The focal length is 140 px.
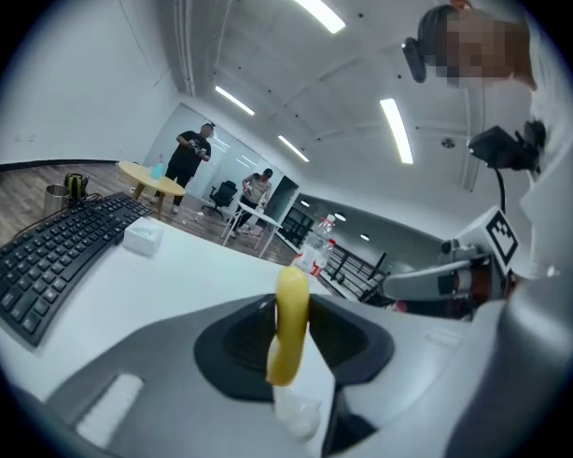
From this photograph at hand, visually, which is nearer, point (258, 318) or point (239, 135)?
point (258, 318)

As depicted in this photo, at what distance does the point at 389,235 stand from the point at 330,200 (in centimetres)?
300.0

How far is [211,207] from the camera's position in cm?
353.5

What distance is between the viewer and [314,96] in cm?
249.1

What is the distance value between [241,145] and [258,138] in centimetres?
69.2

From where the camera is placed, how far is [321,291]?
590 millimetres

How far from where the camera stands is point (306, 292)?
101mm

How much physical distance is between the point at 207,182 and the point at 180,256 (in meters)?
4.56

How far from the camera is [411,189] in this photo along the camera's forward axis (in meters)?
2.54

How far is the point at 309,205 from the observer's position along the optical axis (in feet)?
17.96

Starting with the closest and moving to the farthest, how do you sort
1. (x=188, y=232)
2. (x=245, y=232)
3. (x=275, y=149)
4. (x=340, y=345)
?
(x=340, y=345)
(x=188, y=232)
(x=245, y=232)
(x=275, y=149)

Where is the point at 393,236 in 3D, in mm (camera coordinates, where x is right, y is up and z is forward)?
(4213, -318, 4760)

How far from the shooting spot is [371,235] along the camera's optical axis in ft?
17.61

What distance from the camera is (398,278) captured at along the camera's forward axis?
0.368ft

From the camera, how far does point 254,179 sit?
111.91 inches

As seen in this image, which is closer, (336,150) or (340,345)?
(340,345)

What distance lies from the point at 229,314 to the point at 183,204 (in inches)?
138.25

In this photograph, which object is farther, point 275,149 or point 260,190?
point 275,149

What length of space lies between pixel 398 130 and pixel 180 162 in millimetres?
3311

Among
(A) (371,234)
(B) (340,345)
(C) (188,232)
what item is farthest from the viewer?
(A) (371,234)

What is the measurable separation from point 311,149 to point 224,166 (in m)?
3.18

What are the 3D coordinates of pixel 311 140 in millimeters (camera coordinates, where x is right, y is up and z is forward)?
(845, 3009, 4227)

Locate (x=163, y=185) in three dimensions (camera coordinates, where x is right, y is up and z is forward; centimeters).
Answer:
(-91.5, 32.2, 81.7)
